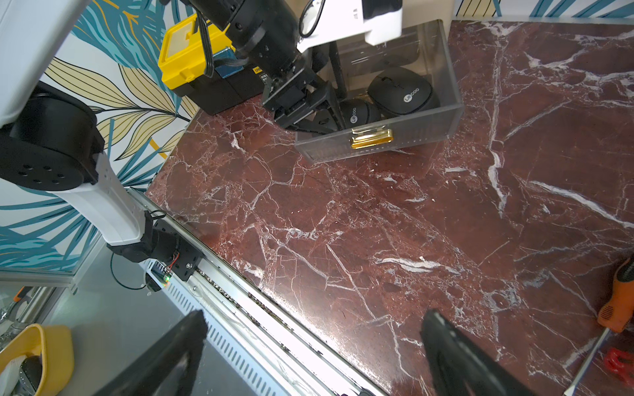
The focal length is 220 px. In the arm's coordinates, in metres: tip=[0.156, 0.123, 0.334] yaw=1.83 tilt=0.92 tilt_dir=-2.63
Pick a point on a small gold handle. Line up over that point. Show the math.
Small gold handle: pixel (381, 136)
Where the gripper would land: (370, 306)
Error right in the image ≈ 0.044 m
Error up in the image ≈ 0.174 m
Image right, in the arm's axes = (cos(yaw), sin(yaw)) = (cos(1.83), sin(1.83)) = (-0.256, 0.967)
Image up, in the arm's axes = (-sin(yaw), cos(yaw)) = (-0.967, -0.256)
Move = error right * image right + error up * image up = 0.044 * (-0.256, 0.967) + 0.174 * (-0.967, -0.256) = (-0.180, -0.002) m
Target = tip + move = (0.156, 0.123) + (-0.180, -0.002) = (-0.024, 0.121) m
Distance to move = sqrt((-0.180)^2 + (-0.002)^2) = 0.180 m
Lined up already (within 0.02 m)? 0.180 >= 0.02, so no
